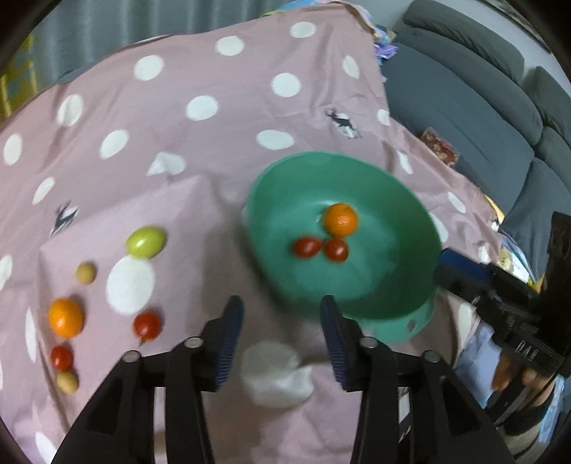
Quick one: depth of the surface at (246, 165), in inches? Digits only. 12.8
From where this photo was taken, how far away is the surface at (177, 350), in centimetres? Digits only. 6.7
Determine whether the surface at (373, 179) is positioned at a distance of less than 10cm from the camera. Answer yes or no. no
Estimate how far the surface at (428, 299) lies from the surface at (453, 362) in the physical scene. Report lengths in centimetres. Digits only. 16.3
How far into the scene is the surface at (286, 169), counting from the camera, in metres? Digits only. 0.234
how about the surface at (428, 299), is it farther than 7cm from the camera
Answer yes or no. yes
